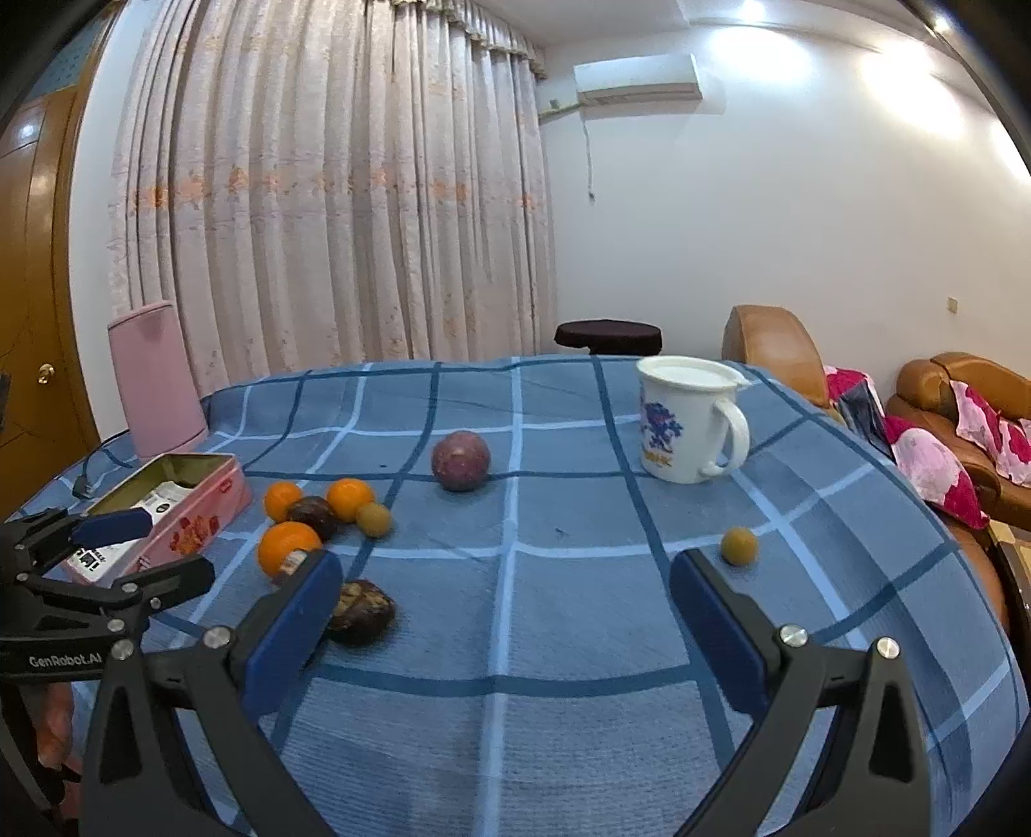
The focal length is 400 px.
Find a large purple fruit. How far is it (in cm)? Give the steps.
Location: (459, 460)
Endpoints: (460, 431), (460, 491)
Size in pixels = 491 - 431 = 60 px
Real size ≈ 5.0 cm
Depth = focal length × real size / size in pixels = 400 × 5.0 / 60 = 33.3 cm
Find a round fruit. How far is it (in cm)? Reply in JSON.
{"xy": [288, 536], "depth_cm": 22.7}
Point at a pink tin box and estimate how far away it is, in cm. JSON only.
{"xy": [191, 495], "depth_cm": 25.1}
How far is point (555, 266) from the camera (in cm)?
251.8
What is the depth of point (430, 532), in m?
0.284
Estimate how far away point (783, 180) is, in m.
1.511
